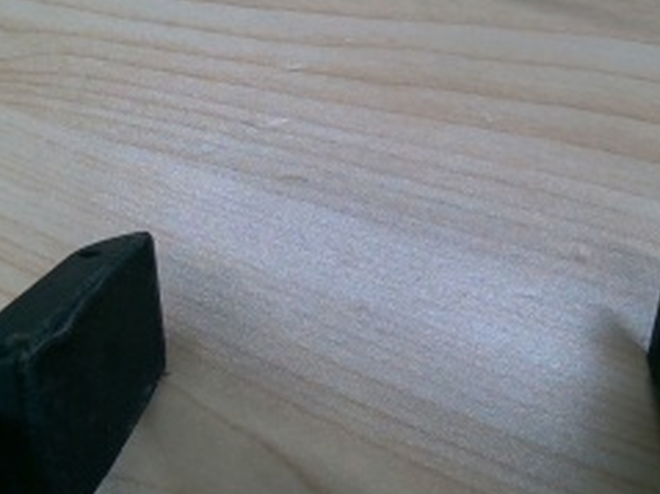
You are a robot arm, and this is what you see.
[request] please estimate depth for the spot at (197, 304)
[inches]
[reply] 4.2 inches
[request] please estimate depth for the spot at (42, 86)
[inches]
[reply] 5.1 inches
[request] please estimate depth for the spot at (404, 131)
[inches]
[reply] 4.8 inches
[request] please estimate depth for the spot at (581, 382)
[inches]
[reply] 3.8 inches
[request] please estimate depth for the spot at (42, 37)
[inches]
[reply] 5.4 inches
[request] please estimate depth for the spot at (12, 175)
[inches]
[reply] 4.8 inches
